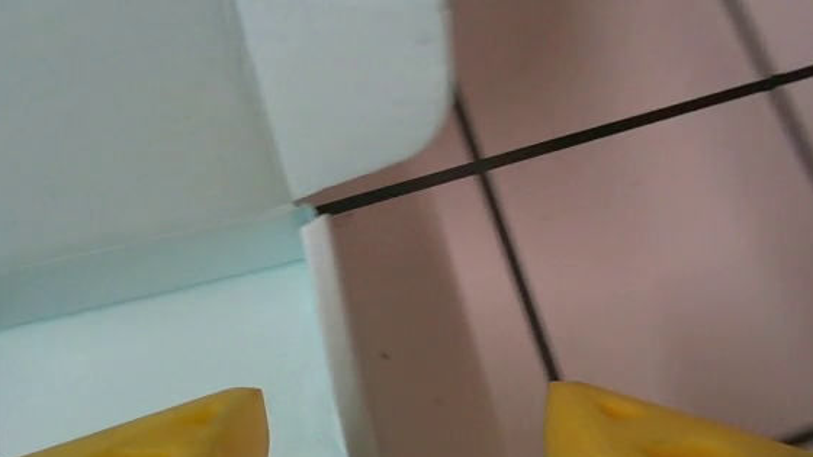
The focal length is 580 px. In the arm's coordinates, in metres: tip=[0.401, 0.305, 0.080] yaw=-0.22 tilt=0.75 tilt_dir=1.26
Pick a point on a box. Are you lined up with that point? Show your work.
Box: pixel (103, 290)
Where the gripper would land if lowered straight down: (384, 396)
Error right in the image ≈ -0.072 m
Error up in the image ≈ 0.028 m
Image right, in the arm's axes = (cos(yaw), sin(yaw)) = (cos(-0.22), sin(-0.22)) = (0.976, -0.218)
Image up, in the arm's axes = (-sin(yaw), cos(yaw)) = (0.218, 0.976)
Move = error right × image right + error up × image up = -0.072 × (0.976, -0.218) + 0.028 × (0.218, 0.976) = (-0.064, 0.043) m
Goal = tip + move = (0.401, 0.305) + (-0.064, 0.043) = (0.337, 0.348) m
Length of the move = √((-0.064)² + 0.043²) = 0.077 m
Lined up (within 0.02 m)? 0.077 ≥ 0.02, so no
